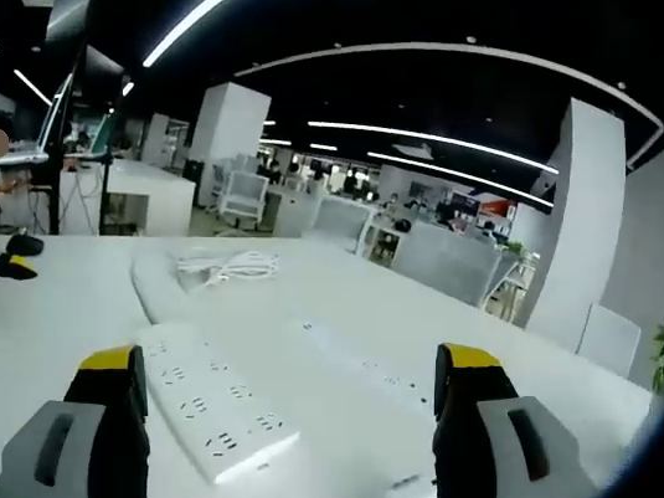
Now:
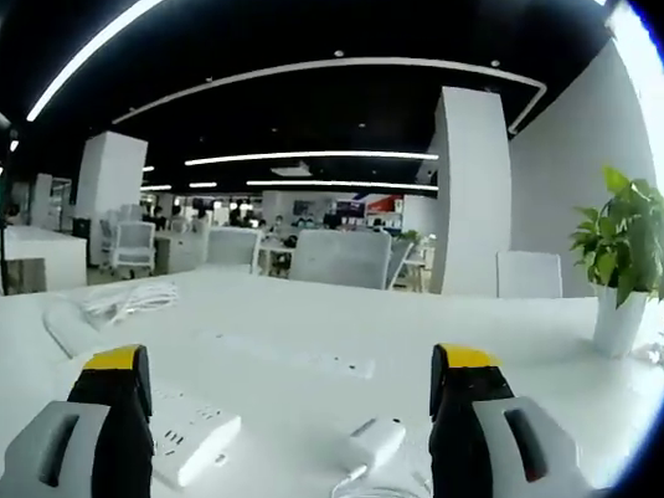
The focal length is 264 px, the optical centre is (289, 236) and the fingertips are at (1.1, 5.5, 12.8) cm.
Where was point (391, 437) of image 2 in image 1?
out of view
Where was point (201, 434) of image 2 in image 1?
[256, 444]
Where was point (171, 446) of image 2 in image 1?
[222, 448]
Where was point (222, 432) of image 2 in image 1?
[277, 446]
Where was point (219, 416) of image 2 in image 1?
[279, 429]
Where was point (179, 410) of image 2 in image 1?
[241, 412]
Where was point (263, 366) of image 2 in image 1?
[340, 375]
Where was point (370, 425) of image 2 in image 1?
[411, 481]
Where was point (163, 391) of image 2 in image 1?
[232, 384]
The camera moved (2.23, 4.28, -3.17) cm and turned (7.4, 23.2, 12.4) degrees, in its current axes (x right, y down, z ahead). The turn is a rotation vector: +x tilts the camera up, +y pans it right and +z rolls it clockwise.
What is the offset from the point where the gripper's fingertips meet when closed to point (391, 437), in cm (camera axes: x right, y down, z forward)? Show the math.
Match in image 1: out of view, so can't triangulate
Estimated depth ≈ 15.5 cm
Right of the camera ≈ 8.3 cm
Down from the camera ≈ 16.2 cm
Offset = (right, down, depth) − fingertips = (8.3, 16.2, 15.5) − (1.1, 5.5, 12.8) = (7.2, 10.7, 2.7) cm
Would closing now pinch that exact spot? no
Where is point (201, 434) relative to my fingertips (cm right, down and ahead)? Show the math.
Match in image 1: (256, 444)
Lens distortion: too large to triangulate
Estimated depth ≈ 15.3 cm
Right of the camera ≈ -6.8 cm
Down from the camera ≈ 15.2 cm
Offset = (right, down, depth) − fingertips = (-6.8, 15.2, 15.3) − (1.1, 5.5, 12.8) = (-7.9, 9.7, 2.5) cm
Would closing now pinch that exact spot? no
